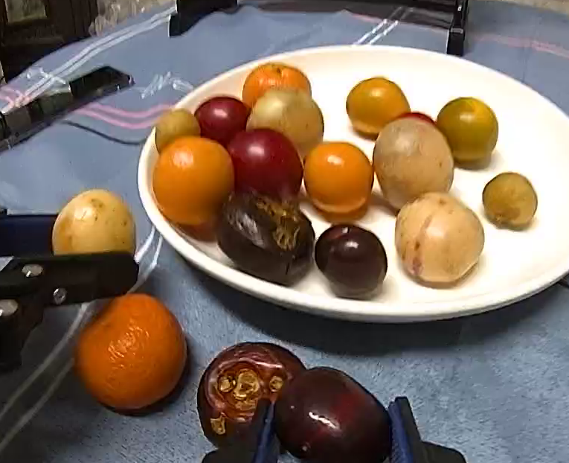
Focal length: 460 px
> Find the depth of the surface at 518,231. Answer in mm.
208 mm.
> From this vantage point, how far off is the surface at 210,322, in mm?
191 mm.
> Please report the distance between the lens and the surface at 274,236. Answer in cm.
18.0 cm.
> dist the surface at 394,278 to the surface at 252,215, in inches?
2.6 in.
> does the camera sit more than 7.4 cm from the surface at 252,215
Yes.
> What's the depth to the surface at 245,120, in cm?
25.5 cm.
